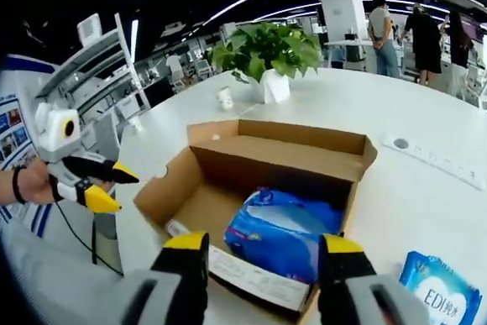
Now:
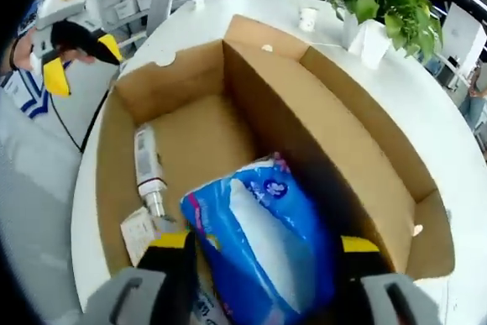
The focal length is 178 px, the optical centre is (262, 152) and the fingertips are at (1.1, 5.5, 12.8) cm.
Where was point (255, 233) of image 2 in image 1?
[273, 217]
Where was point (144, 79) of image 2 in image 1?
[155, 190]
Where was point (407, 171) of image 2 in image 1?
[343, 145]
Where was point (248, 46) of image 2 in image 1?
[206, 142]
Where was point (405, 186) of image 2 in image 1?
[346, 152]
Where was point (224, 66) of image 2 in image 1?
[198, 161]
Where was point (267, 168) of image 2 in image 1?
[257, 194]
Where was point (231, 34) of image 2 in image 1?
[191, 139]
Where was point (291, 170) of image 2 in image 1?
[270, 188]
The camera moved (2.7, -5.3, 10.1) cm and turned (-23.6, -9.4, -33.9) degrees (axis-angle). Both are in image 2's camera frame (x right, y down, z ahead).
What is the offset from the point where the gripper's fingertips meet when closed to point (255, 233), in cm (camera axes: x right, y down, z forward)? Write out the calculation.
Same point in image 1: (273, 217)
Lens distortion: small
Without the rotation = (273, 217) rotated by (23.6, 9.4, 33.9) degrees = (284, 149)
Parallax in y = 149 − 233 = -84 px
Pixels from centre = 149 − 152 = -3 px
Depth = (focal length × move down − pixels from centre × move ahead) ÷ parallax = (178 × (-5.3) − (-3) × 10.1) ÷ (-84) = (-943.4 − (-30.3)) ÷ (-84) = -913.1 ÷ (-84) = 10.9 cm
Right of the camera ≈ -0.5 cm
Down from the camera ≈ 5.3 cm
From the fingertips = (right, down, depth) − fingertips = (-0.5, 5.3, 10.9) − (1.1, 5.5, 12.8) = (-1.6, -0.2, -1.9) cm
Would closing now pinch that exact spot? yes
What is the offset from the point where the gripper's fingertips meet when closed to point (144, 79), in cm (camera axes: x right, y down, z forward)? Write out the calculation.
Same point in image 1: (155, 190)
Lens distortion: too large to triangulate
Depth ≈ 16.5 cm
Right of the camera ≈ -14.2 cm
Down from the camera ≈ -8.9 cm
From the fingertips = (right, down, depth) − fingertips = (-14.2, -8.9, 16.5) − (1.1, 5.5, 12.8) = (-15.3, -14.4, 3.7) cm
Would closing now pinch that exact spot? no
